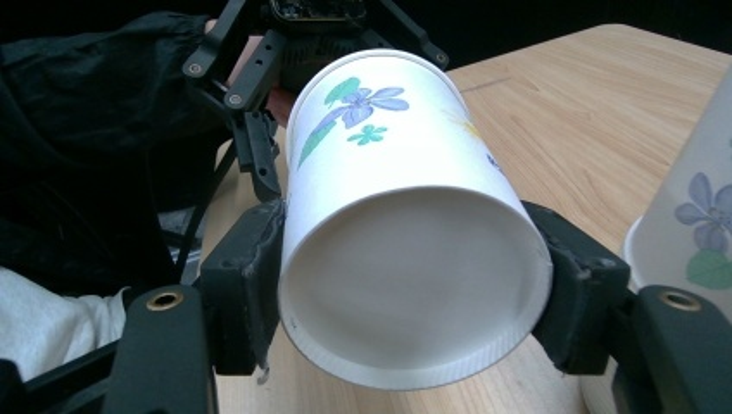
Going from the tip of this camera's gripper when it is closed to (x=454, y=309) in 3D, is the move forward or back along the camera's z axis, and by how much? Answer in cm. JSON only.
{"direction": "back", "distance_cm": 3.7}

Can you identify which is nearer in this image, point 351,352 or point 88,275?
point 351,352

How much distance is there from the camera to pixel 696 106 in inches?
14.11

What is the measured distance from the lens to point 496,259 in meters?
0.07

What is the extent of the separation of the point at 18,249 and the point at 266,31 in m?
0.29

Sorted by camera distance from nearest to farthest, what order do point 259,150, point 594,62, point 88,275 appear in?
point 259,150
point 88,275
point 594,62

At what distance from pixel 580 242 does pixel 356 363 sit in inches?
2.01

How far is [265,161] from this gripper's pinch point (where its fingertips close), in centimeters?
7.3

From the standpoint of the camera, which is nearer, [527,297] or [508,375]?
[527,297]

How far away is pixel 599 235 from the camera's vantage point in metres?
0.27

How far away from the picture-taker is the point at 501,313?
0.248 feet

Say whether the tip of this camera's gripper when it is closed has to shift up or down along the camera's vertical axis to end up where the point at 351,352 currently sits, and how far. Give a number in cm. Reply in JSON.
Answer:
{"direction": "down", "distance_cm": 2.4}

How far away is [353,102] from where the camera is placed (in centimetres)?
8.9

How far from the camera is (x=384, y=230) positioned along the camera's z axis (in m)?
0.07

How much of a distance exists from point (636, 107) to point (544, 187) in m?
0.16

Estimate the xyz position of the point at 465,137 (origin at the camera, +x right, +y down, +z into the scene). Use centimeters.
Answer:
(2.2, -1.5, 8.1)

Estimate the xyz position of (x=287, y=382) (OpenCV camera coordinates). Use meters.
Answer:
(-0.049, 0.112, 0.238)

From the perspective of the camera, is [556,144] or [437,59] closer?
[437,59]

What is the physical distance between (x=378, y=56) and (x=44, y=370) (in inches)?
11.72

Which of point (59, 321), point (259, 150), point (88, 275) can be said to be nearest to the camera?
point (259, 150)

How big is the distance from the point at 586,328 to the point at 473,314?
2.0 centimetres

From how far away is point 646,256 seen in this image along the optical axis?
124mm

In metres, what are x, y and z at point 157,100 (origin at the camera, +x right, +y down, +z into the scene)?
(-0.165, -0.084, 0.297)

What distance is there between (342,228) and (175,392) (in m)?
0.03

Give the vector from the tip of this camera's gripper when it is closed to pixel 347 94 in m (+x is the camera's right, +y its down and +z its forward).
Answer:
(-0.013, -0.034, -0.020)

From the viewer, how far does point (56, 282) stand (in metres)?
0.33

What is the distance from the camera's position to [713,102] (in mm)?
101
